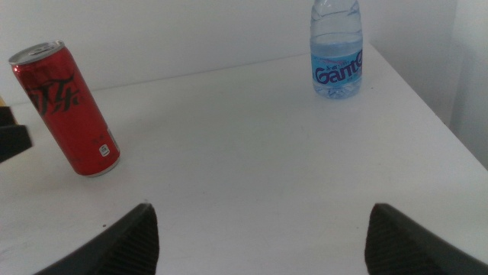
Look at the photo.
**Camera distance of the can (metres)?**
approximately 0.366 m

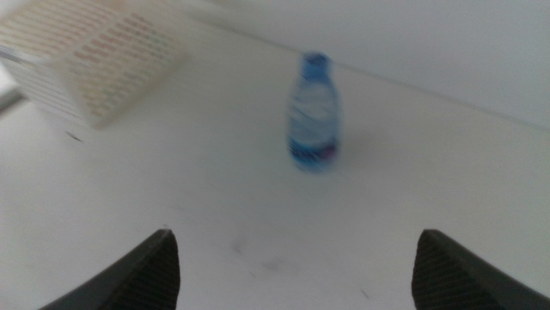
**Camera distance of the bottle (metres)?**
approximately 0.448 m

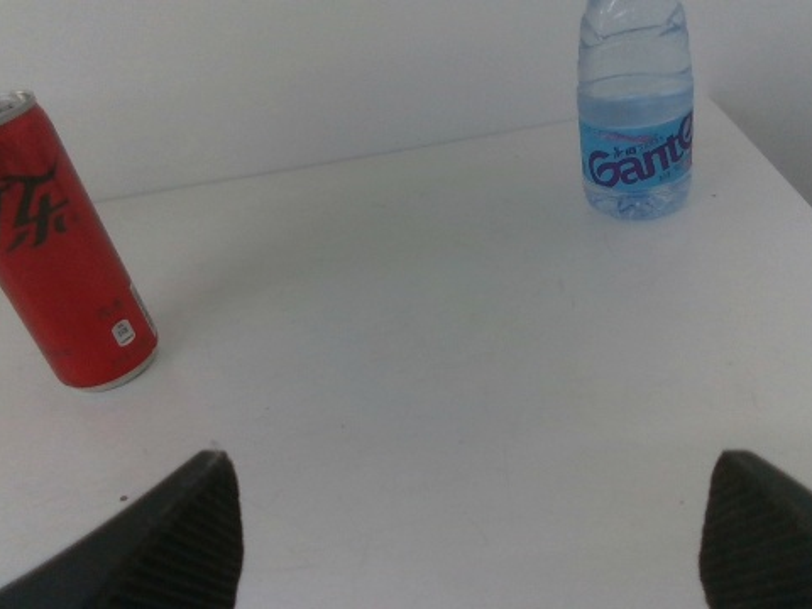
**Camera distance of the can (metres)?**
approximately 0.367 m

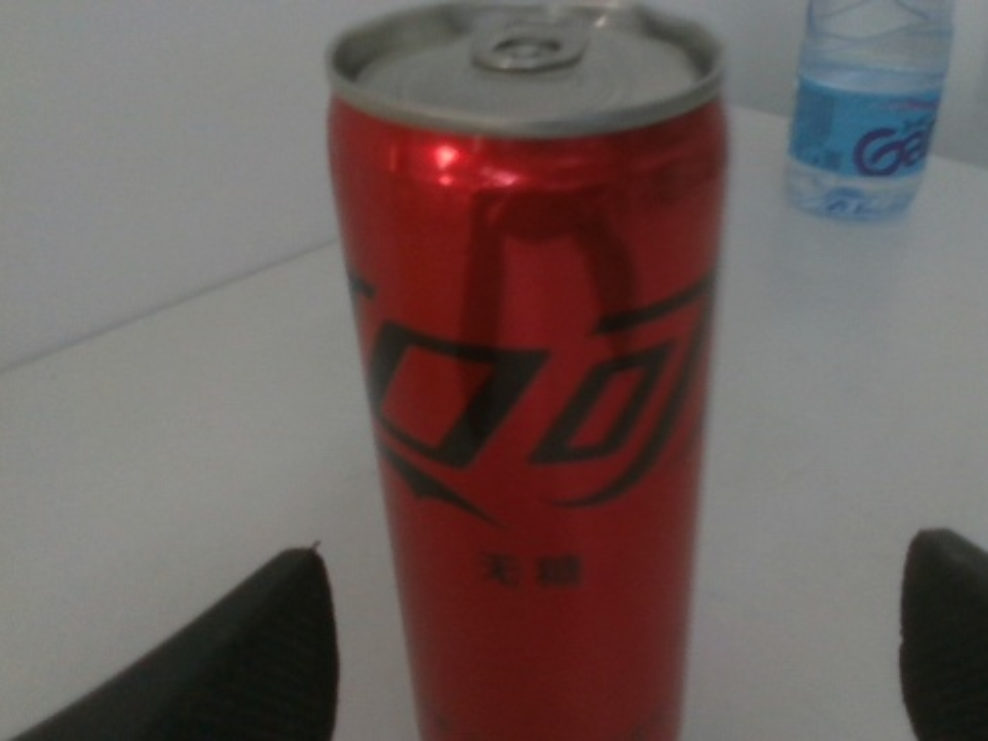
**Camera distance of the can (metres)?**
approximately 0.135 m

